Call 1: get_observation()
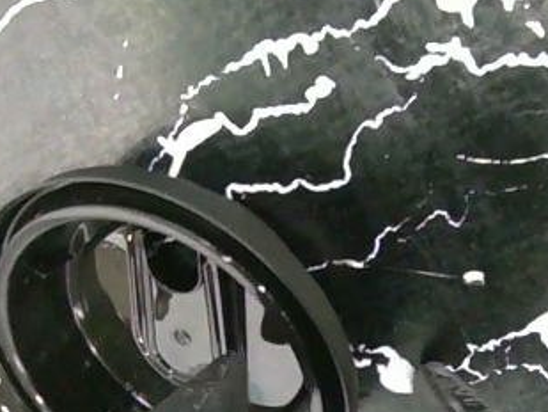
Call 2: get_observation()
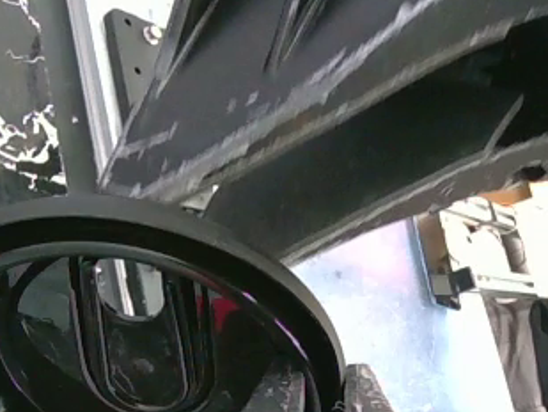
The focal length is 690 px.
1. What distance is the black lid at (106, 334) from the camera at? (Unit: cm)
15
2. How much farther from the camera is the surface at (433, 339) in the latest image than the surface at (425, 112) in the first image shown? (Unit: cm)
62
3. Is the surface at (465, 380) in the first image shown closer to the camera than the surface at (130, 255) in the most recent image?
Nope.
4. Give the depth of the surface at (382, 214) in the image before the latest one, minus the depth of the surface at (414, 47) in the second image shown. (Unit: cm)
2
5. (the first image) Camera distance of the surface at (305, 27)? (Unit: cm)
13
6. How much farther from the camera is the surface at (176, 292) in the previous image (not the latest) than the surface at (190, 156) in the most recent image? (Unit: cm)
3
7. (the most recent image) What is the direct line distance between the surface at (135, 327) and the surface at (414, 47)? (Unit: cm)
8
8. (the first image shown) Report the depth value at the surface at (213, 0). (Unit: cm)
14
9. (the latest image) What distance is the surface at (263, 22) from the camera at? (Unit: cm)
14
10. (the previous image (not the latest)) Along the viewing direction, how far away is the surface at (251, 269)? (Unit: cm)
12
